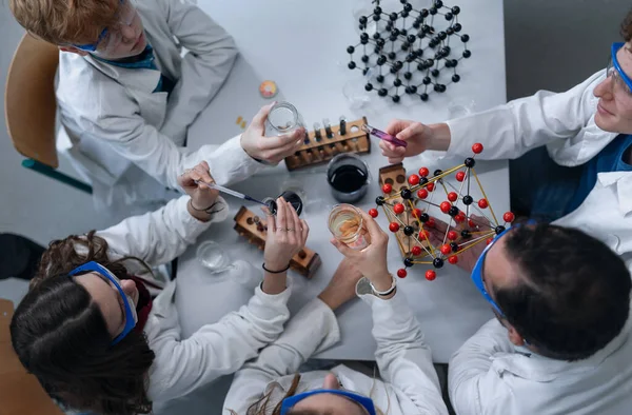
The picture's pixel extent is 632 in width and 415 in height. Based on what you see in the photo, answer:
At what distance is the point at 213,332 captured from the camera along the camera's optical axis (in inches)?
49.2

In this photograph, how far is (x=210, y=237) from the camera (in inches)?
54.2

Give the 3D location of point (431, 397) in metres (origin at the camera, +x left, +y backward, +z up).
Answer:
(-0.27, -1.14, -0.45)

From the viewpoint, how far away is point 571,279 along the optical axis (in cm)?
81

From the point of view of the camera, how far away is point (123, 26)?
122cm

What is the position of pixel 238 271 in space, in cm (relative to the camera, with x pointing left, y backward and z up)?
(21, -131, -17)

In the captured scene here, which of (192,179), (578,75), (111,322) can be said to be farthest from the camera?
(578,75)

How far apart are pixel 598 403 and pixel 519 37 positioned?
1.71m

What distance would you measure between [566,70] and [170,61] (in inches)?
66.1

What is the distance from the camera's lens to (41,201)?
7.72ft

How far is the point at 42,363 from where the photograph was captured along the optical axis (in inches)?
41.3

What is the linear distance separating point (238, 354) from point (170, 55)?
969 mm

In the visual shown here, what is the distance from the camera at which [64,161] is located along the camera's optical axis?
2361 millimetres

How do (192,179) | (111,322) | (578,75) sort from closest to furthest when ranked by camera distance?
(111,322), (192,179), (578,75)

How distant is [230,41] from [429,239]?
0.84 m

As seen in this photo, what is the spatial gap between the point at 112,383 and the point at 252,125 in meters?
0.71

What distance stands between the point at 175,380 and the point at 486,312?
80 centimetres

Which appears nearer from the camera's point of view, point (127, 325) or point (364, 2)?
point (127, 325)

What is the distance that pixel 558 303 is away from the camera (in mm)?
823

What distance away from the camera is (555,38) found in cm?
216

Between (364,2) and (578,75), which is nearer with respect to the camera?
(364,2)

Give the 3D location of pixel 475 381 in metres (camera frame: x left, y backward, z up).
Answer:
(-0.37, -1.10, -0.40)

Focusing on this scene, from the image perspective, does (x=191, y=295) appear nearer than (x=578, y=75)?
Yes
